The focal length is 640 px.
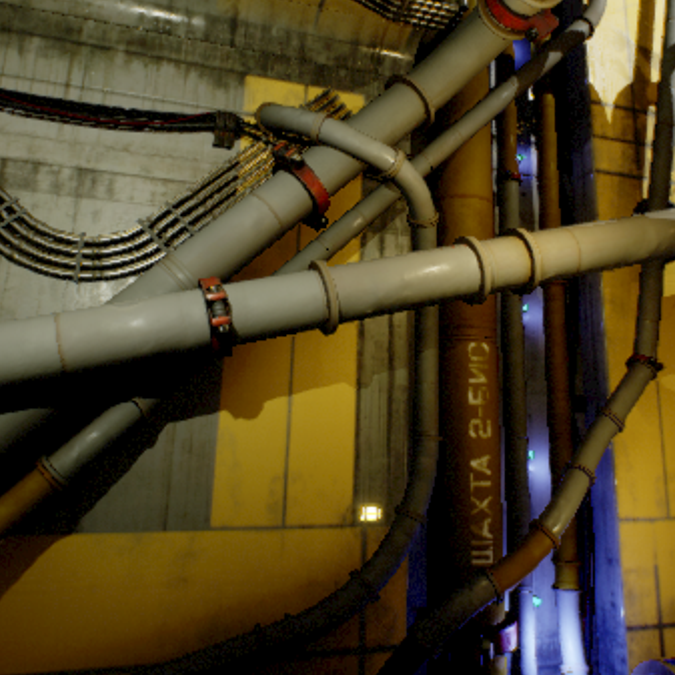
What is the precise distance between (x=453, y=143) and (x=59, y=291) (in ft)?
13.6

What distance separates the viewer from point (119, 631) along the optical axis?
5.72 m

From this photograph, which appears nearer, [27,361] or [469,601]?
[27,361]

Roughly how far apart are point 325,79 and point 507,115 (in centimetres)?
227

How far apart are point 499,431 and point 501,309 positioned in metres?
1.37

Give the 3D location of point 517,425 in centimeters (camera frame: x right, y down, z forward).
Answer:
(194, 91, 692)

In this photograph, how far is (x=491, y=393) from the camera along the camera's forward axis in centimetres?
659

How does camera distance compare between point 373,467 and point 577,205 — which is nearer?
point 373,467

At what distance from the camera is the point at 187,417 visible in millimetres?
6031

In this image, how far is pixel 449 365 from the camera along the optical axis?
21.6 ft

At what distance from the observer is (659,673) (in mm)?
5941

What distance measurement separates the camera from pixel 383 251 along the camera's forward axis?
672 centimetres

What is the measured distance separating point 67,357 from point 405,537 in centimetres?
337

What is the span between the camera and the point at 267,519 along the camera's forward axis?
6.11 m

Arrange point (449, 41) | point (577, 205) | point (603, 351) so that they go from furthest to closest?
point (577, 205) → point (603, 351) → point (449, 41)

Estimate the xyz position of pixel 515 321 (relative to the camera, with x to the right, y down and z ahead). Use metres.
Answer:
(1.99, -0.20, 7.06)

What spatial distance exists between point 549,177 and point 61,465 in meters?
5.93

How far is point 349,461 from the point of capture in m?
6.37

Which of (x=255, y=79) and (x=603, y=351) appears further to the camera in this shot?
(x=603, y=351)

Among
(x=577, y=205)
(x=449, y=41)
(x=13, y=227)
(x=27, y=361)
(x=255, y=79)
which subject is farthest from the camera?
(x=577, y=205)

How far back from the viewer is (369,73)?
692 cm

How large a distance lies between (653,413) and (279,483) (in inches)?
171

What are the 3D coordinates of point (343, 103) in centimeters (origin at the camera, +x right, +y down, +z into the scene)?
(7, -256, 672)
